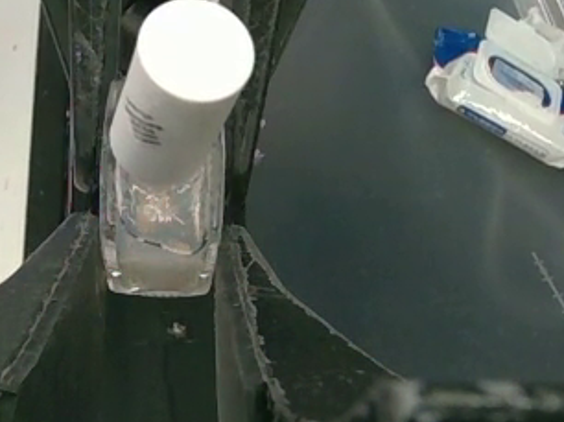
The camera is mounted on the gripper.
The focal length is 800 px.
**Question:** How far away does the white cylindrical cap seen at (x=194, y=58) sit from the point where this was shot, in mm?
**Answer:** about 102 mm

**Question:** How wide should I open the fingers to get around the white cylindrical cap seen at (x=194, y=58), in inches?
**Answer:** about 0.5 in

